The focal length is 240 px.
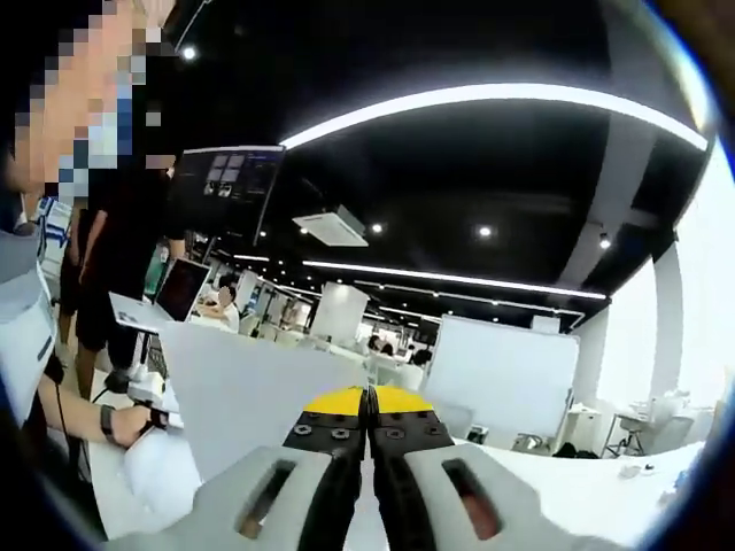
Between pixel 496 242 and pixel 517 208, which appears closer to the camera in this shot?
pixel 517 208

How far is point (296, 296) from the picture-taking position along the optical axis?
5080mm

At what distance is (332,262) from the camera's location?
194.90 inches

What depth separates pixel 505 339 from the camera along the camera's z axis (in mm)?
1176

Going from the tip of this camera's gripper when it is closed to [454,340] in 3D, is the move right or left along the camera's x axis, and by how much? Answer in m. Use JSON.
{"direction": "right", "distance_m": 0.476}

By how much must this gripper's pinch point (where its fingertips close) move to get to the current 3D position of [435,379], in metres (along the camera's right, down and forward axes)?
(0.368, 0.509, 1.110)

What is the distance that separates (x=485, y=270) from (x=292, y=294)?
12.814ft

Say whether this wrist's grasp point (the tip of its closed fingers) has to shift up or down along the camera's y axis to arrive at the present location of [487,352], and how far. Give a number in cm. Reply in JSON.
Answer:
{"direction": "down", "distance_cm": 35.9}

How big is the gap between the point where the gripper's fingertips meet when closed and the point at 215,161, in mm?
1003

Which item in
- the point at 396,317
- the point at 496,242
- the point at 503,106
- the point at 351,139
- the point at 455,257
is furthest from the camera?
the point at 396,317

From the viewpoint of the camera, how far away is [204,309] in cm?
216.4

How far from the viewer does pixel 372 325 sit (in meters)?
5.025

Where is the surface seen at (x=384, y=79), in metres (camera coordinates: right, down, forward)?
(0.130, -1.611, 1.466)

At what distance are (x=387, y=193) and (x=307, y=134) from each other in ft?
4.491

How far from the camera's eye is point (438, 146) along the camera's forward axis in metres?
2.032

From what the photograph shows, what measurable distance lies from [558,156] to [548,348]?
68.43 inches

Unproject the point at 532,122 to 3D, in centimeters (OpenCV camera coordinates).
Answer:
(137.4, -131.2, 135.3)

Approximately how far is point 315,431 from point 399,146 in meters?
2.559

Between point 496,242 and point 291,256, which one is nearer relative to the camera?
point 496,242

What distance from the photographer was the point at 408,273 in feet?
15.379

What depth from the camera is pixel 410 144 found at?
2.116m

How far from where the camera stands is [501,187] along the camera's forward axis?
218.3 cm

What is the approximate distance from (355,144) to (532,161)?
1.827 m

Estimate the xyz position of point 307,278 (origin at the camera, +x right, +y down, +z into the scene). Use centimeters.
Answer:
(-132.3, -0.7, 515.3)

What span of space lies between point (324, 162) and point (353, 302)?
10.363ft

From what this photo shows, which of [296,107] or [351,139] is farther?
[351,139]

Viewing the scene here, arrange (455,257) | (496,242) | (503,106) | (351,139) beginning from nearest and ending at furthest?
(503,106), (351,139), (496,242), (455,257)
